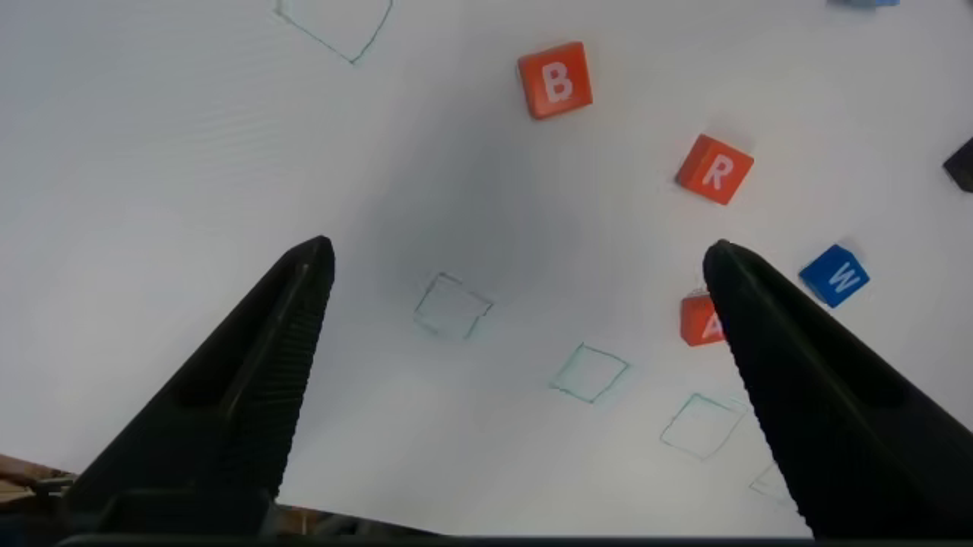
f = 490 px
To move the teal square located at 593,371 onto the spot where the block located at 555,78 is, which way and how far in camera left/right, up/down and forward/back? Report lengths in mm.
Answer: Left: 43 mm / up: 163 mm / back: 106 mm.
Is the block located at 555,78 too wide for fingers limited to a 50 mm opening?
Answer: No.
